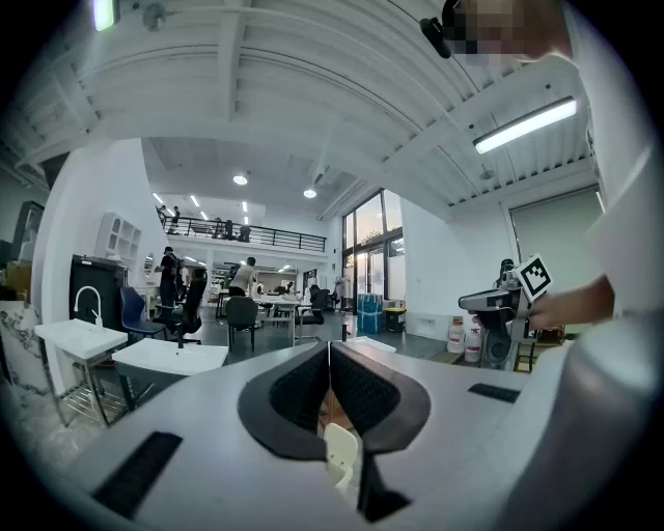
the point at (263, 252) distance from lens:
616 cm
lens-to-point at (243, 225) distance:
600 cm
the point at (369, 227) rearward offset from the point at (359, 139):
393 cm
